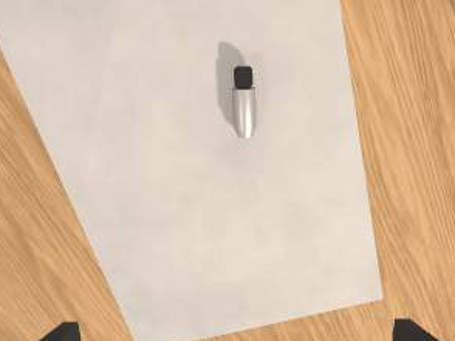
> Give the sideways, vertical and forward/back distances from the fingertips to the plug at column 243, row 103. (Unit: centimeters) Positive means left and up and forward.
[-0.6, 2.8, 18.7]
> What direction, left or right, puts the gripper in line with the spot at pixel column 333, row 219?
right
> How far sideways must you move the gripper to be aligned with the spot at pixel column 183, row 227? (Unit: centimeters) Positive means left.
4.1
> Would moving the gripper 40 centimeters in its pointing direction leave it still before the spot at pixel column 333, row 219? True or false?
false
